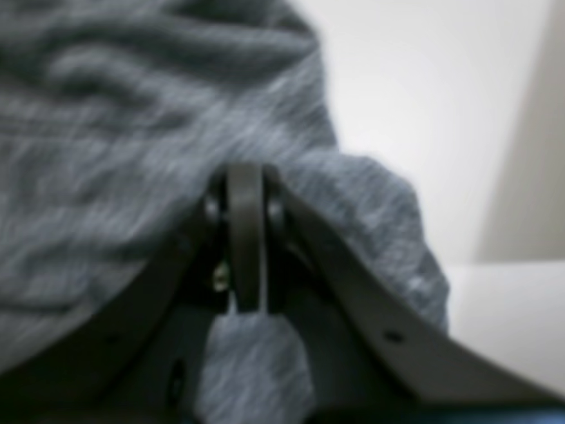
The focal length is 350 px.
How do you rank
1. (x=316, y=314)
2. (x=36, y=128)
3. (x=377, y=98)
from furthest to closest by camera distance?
1. (x=377, y=98)
2. (x=36, y=128)
3. (x=316, y=314)

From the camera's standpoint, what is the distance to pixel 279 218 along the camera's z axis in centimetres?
9.4

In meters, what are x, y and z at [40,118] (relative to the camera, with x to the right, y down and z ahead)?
(-0.092, -0.035, 0.127)

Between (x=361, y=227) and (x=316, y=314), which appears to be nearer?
(x=316, y=314)

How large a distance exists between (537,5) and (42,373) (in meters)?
0.276

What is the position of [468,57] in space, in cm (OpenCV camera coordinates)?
(9.6, -8.1, 19.2)

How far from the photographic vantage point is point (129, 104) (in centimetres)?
13.4

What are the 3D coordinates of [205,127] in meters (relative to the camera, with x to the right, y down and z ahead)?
(-0.031, -0.033, 0.139)

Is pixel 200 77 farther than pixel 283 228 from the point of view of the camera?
Yes

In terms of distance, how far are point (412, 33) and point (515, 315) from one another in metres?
0.149

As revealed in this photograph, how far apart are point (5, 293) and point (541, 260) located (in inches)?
9.50

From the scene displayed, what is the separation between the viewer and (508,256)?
7.22 inches

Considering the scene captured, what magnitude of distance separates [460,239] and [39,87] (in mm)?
196

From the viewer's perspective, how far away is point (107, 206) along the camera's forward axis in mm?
130

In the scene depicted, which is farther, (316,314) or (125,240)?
(125,240)

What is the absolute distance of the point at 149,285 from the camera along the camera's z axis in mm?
69

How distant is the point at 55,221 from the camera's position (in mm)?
127

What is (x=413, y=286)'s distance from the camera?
0.148 m

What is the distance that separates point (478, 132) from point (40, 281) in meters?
0.210

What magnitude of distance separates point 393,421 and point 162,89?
5.32 inches

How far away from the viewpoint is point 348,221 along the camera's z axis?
144 mm

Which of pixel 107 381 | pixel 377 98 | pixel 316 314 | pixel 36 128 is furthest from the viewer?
pixel 377 98

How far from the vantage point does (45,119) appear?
128 millimetres
